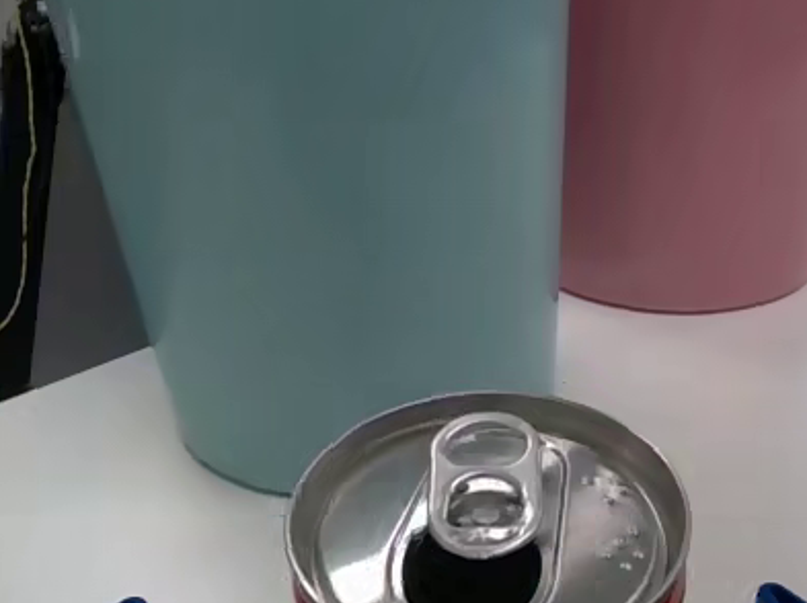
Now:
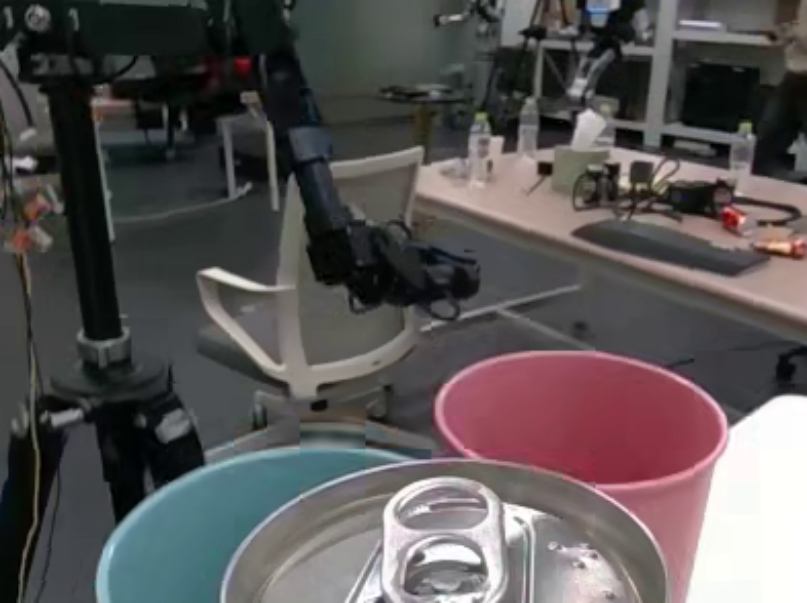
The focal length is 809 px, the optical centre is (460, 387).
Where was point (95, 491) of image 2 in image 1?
hidden
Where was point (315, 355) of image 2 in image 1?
hidden
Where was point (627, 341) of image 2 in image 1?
hidden
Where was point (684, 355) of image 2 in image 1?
hidden
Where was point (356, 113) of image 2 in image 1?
out of view
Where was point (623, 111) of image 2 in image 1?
out of view
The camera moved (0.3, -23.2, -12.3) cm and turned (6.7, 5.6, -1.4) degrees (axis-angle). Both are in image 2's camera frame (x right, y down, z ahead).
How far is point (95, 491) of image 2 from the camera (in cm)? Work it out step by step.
Match in image 1: hidden, so can't triangulate
Depth ≈ 229.5 cm
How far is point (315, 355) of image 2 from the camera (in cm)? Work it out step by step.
Match in image 1: hidden, so can't triangulate
Depth ≈ 203.2 cm
